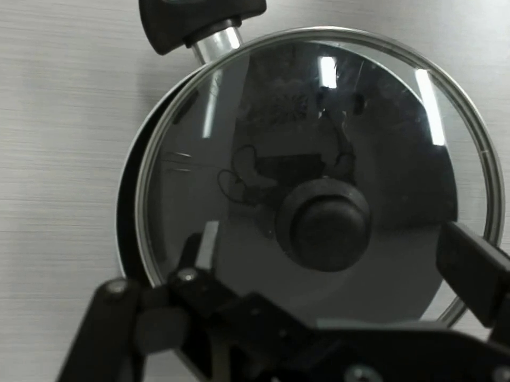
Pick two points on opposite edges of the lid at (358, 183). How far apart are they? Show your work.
Real size ≈ 23.2 cm
Edges: (153, 132), (502, 220)
Size in pixels = √((502 − 153)² + (220 − 132)²) = 360 px
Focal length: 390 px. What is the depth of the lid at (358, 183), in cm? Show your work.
Distance from the camera = focal length × real size ÷ size in pixels = 390 × 23.2 ÷ 360 = 25.1 cm
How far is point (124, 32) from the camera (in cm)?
34.2
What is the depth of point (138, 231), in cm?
25.9
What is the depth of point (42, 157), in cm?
34.6
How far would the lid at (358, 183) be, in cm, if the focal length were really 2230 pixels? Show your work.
Distance from the camera = focal length × real size ÷ size in pixels = 2230 × 23.2 ÷ 360 = 143.7 cm
